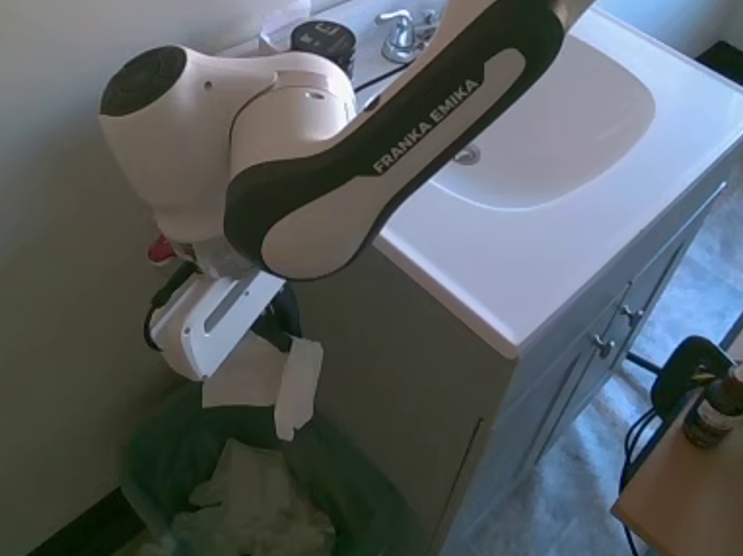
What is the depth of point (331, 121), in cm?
52.8
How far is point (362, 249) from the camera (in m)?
0.514
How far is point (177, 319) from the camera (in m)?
0.607
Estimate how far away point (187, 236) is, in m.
0.591
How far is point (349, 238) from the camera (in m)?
0.497
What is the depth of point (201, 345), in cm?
63.4
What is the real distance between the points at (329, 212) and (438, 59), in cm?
11.7
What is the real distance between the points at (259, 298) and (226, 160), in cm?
16.9
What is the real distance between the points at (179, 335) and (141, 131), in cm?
18.1
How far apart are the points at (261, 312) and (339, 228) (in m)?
0.248
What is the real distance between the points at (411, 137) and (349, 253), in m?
0.094
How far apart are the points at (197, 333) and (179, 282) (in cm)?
4.6
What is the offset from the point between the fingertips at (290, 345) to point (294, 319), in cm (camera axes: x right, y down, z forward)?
0.7, -3.0, -2.5
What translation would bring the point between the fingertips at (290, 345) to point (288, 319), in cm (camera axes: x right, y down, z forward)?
0.3, -3.2, -3.3
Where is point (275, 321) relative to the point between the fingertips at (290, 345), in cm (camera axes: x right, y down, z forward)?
-0.7, -3.4, -5.0
